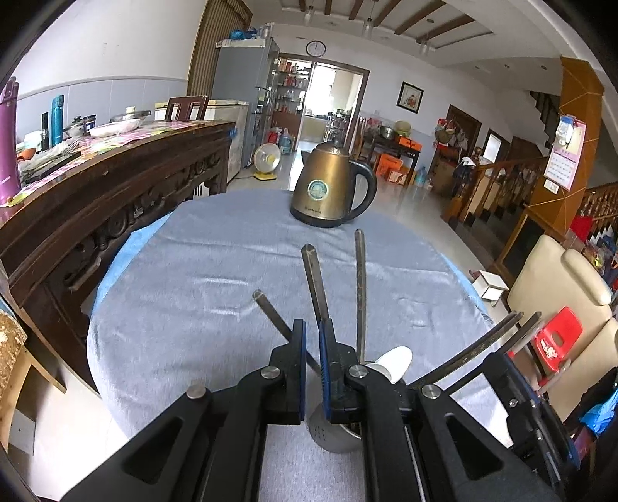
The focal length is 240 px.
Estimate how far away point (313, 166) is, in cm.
54.6
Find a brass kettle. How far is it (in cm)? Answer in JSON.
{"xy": [323, 197], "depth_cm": 56.5}
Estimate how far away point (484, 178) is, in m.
2.33
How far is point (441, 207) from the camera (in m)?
3.42
